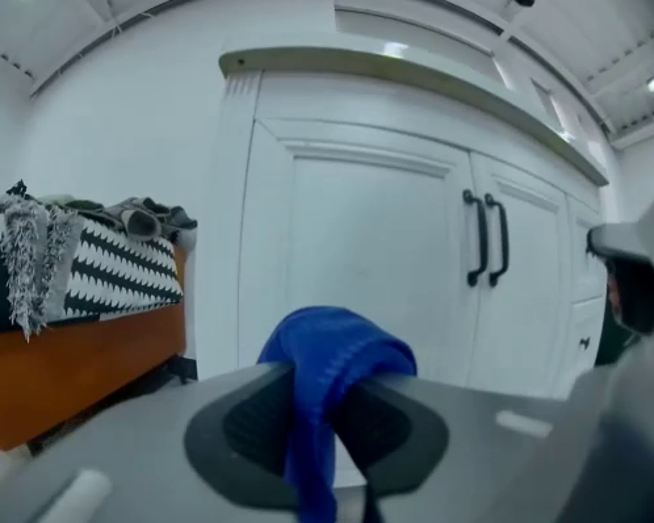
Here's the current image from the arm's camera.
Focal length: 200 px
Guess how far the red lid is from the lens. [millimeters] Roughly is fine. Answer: no red lid in view
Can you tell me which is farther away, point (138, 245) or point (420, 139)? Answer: point (138, 245)
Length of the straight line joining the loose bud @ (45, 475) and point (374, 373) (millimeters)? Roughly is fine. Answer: not in this picture
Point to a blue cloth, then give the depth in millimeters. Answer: (327, 379), 82 millimeters
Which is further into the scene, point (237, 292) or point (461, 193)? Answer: point (461, 193)
